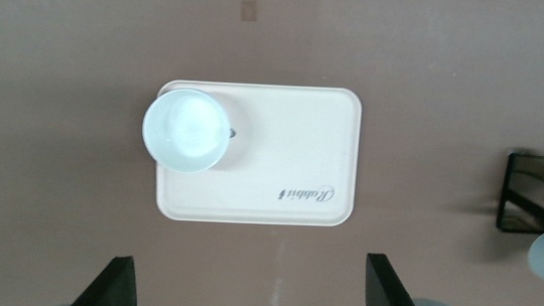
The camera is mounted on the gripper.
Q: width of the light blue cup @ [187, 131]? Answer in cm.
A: 12.1 cm
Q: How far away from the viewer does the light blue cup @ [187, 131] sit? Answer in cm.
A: 58.0 cm
